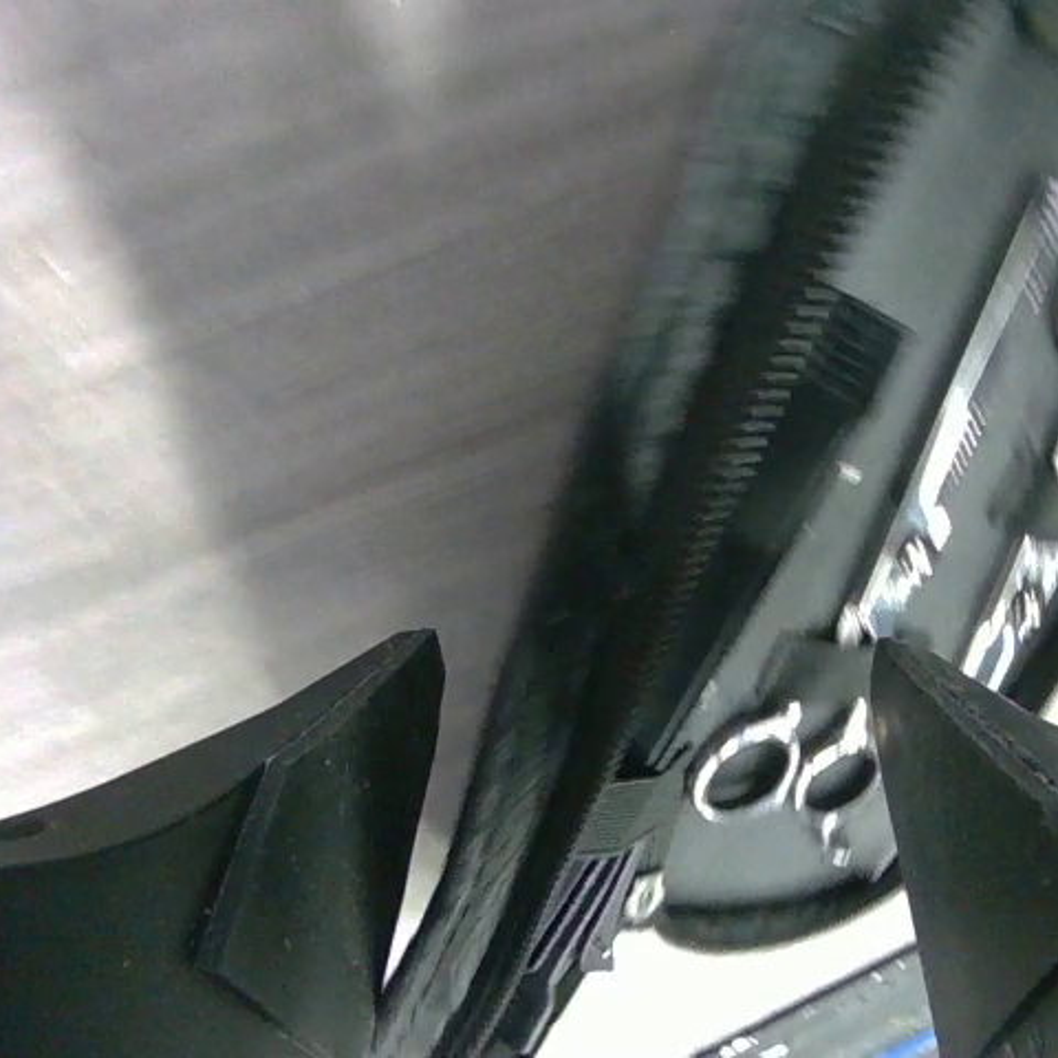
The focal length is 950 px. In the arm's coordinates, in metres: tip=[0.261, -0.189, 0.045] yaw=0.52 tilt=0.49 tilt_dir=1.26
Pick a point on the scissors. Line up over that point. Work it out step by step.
Scissors: at (783, 792)
Where the gripper would land: (597, 562)
Offset right in the picture ≈ 0.044 m
Offset up in the picture ≈ -0.077 m
Picture right, in the arm's axes = (cos(yaw), sin(yaw)) = (cos(0.52), sin(0.52)) = (0.868, 0.497)
Picture up, in the arm's axes = (-sin(yaw), cos(yaw)) = (-0.497, 0.868)
Move = offset right × picture right + offset up × picture up = 0.044 × (0.868, 0.497) + (-0.077) × (-0.497, 0.868) = (0.076, -0.045) m
Target = tip + move = (0.261, -0.189) + (0.076, -0.045) = (0.337, -0.234) m
Distance to move = √(0.076² + (-0.045)²) = 0.088 m
Already lined up (within 0.02 m)? 0.088 ≥ 0.02, so no
